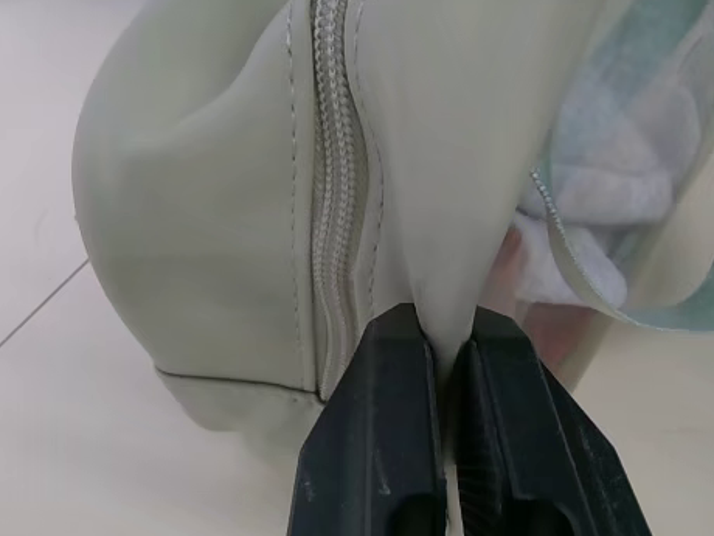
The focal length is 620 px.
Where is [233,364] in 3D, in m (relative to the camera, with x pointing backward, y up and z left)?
(-0.137, -0.021, 0.027)

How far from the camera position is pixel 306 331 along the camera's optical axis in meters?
0.121

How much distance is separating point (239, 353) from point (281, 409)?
18 millimetres

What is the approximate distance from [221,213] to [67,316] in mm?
173

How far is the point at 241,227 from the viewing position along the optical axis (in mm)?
108

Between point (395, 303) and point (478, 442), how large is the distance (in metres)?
0.035

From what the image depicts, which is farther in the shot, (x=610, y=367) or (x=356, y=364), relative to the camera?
(x=610, y=367)

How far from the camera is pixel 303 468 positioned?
6.3 centimetres

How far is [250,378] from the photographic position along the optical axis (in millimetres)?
139

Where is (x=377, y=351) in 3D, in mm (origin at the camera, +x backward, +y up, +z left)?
(-79, -11, -3)

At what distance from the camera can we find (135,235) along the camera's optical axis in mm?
113

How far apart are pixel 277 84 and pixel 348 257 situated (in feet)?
0.097

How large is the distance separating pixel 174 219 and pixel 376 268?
3.7cm

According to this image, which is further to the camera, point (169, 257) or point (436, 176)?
point (169, 257)

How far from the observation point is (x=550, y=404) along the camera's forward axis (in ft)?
0.219

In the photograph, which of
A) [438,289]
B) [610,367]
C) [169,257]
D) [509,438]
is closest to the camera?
[509,438]

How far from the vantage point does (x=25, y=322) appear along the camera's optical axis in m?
0.250

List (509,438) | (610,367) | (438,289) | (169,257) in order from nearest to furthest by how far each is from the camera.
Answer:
(509,438) → (438,289) → (169,257) → (610,367)

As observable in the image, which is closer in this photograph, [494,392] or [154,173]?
[494,392]

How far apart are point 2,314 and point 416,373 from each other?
0.773 feet

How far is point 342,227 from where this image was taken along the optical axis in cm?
10.0

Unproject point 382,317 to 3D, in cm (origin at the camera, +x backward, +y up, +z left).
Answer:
(-9.1, -0.7, -0.4)

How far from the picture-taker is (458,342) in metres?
0.085
